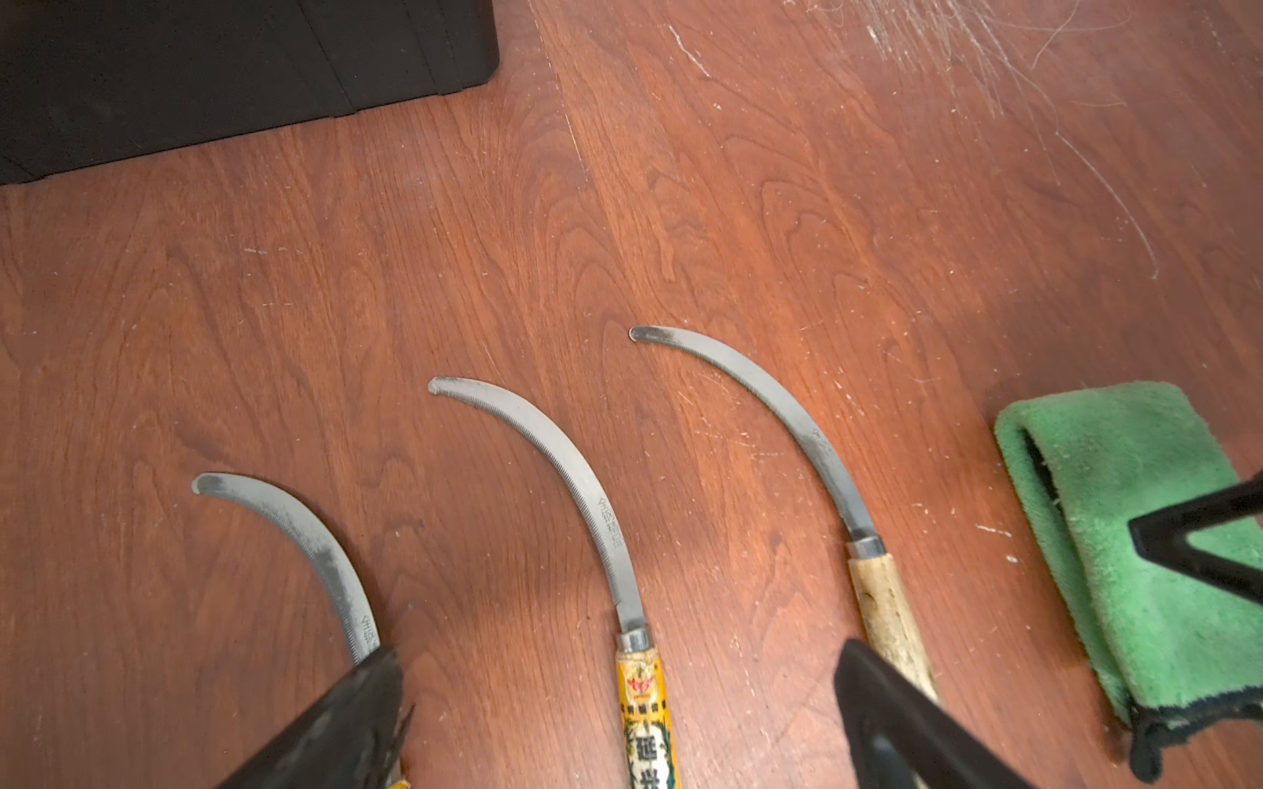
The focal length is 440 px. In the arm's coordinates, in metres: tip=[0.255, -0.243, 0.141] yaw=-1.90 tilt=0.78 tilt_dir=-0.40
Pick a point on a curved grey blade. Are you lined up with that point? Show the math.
Curved grey blade: at (510, 406)
Spot straight below the gripper: (604, 601)
Error right in the picture ~ -0.052 m
Error up in the picture ~ 0.093 m
Picture right, in the arm's axes = (cos(yaw), sin(yaw)) = (cos(-1.90), sin(-1.90)) = (-0.323, -0.946)
Picture up, in the arm's axes = (-sin(yaw), cos(yaw)) = (0.946, -0.323)
Move = error right * picture right + error up * picture up = -0.052 * (-0.323, -0.946) + 0.093 * (0.946, -0.323) = (0.105, 0.019) m
Target = tip + move = (0.255, -0.243) + (0.105, 0.019) = (0.360, -0.224) m
Length of the move = sqrt(0.105**2 + 0.019**2) = 0.107 m
Lined up (within 0.02 m)? 0.107 >= 0.02, so no
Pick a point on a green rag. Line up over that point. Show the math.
Green rag: at (1112, 453)
Spot straight below the gripper: (604, 601)
Error right in the picture ~ 0.250 m
Error up in the picture ~ 0.064 m
Picture right, in the arm's axes = (cos(yaw), sin(yaw)) = (cos(-1.90), sin(-1.90)) = (-0.323, -0.946)
Picture up, in the arm's axes = (-sin(yaw), cos(yaw)) = (0.946, -0.323)
Move = error right * picture right + error up * picture up = 0.250 * (-0.323, -0.946) + 0.064 * (0.946, -0.323) = (-0.020, -0.257) m
Target = tip + move = (0.255, -0.243) + (-0.020, -0.257) = (0.235, -0.500) m
Length of the move = sqrt((-0.020)**2 + (-0.257)**2) = 0.258 m
Lined up before the move (within 0.02 m)? 0.258 >= 0.02, so no
